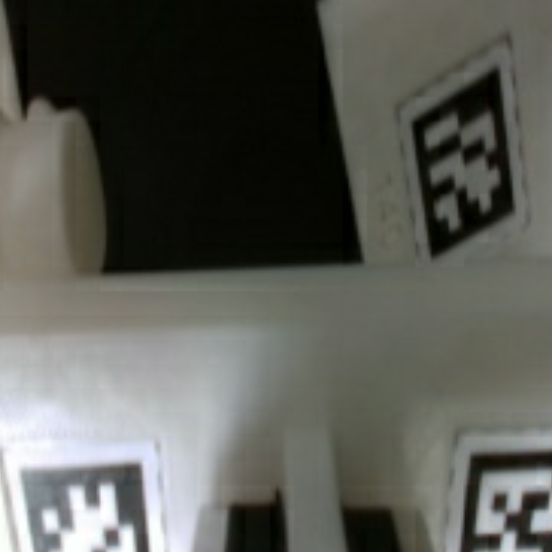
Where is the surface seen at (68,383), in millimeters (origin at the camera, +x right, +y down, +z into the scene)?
(-31, 9, 72)

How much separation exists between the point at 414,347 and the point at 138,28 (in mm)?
80

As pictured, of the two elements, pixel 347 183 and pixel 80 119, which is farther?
pixel 347 183

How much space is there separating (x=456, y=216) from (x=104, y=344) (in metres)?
0.081

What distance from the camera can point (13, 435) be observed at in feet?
0.239

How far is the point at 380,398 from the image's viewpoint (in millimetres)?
73

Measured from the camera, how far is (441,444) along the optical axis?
75 mm

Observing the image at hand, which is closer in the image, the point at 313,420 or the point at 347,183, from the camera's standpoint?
the point at 313,420

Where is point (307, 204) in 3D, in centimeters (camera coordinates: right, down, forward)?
(0.8, -1.0, 12.5)

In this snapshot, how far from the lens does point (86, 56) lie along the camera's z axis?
117 millimetres

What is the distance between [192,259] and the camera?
12.7cm

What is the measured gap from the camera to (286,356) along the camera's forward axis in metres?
0.072

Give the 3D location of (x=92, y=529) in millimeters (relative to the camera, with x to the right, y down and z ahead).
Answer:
(-29, 23, 77)

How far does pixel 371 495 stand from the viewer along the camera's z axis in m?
0.077

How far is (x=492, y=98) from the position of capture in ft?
0.355

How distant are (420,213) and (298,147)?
0.102 feet

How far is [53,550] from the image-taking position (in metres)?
0.077

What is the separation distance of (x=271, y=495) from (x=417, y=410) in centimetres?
2.4

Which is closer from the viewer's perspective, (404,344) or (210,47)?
(404,344)

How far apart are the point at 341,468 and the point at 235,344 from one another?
0.067 ft

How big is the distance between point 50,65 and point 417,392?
0.096 metres
